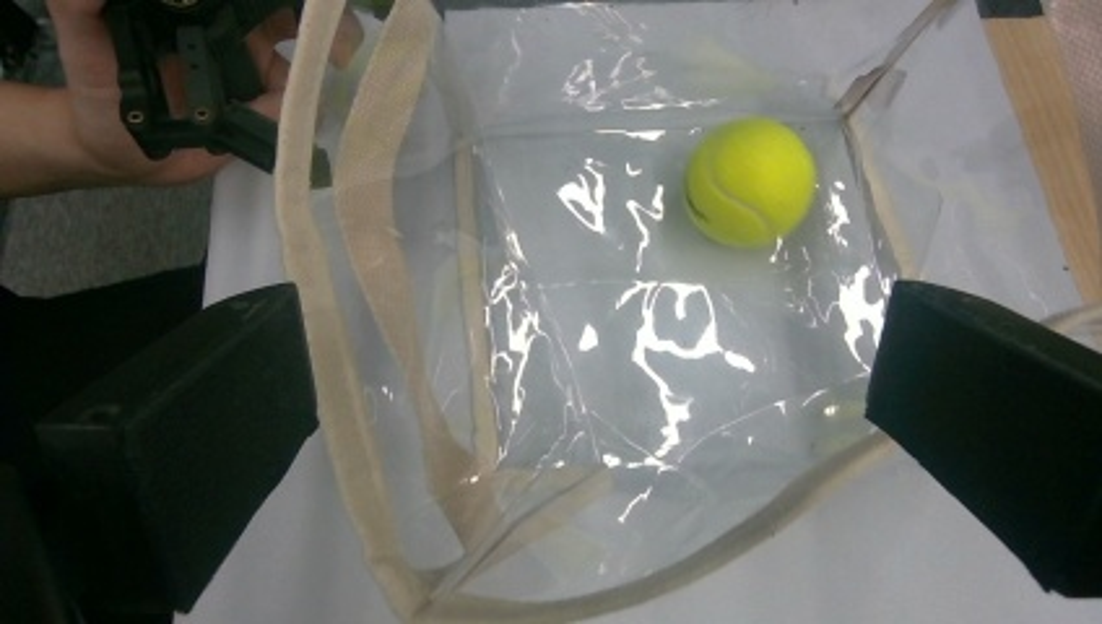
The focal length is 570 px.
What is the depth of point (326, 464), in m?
0.289
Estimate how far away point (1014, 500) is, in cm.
6.8
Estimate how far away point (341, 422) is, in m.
0.133
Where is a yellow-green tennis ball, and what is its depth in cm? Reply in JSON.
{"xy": [752, 162], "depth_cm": 26.9}
